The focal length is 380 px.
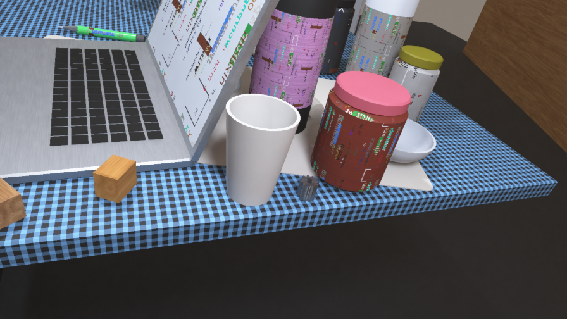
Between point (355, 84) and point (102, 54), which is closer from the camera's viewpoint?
point (355, 84)

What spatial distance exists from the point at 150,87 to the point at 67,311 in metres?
1.02

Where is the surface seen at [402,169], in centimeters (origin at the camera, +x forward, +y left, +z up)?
(49.7, -15.5, -1.4)

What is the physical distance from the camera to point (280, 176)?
0.44m

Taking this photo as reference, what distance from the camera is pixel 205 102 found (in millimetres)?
410

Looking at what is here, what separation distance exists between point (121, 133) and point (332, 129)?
0.23 meters

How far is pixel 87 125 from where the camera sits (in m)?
0.43

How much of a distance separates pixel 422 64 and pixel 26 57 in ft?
1.82

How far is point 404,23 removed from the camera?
0.56m

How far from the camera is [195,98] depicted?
43.4cm

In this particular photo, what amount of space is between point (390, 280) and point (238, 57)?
4.641ft

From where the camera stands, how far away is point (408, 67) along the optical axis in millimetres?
551

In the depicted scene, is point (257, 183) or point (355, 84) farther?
point (355, 84)

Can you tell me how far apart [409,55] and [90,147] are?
1.415ft

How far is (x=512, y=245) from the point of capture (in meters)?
1.90

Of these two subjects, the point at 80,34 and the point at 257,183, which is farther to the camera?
the point at 80,34

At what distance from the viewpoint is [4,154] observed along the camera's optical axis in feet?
1.19

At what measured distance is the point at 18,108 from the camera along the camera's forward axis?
42.8 centimetres

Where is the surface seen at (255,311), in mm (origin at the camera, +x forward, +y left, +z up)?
(1332, 98, -529)

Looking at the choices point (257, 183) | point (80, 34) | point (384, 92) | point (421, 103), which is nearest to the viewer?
point (257, 183)

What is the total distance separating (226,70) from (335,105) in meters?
0.12

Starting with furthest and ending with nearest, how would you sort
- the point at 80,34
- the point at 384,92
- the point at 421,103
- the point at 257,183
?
the point at 80,34 > the point at 421,103 > the point at 384,92 > the point at 257,183

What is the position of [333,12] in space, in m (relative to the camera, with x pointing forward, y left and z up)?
(0.443, -0.058, 0.171)
